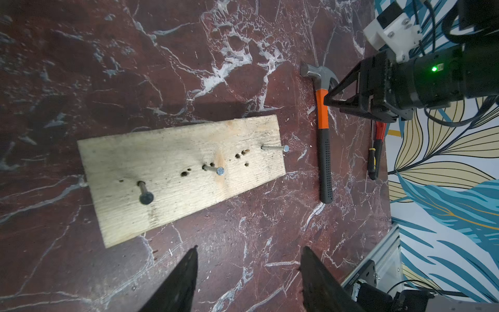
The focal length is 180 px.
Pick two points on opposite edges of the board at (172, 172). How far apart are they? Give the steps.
True size ≈ 19.7 cm
Edges: (91, 194), (280, 144)
Size in pixels = √((280 − 91)² + (194 − 144)²) = 196 px
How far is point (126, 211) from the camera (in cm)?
14.2
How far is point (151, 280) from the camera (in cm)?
18.4
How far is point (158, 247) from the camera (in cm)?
18.9
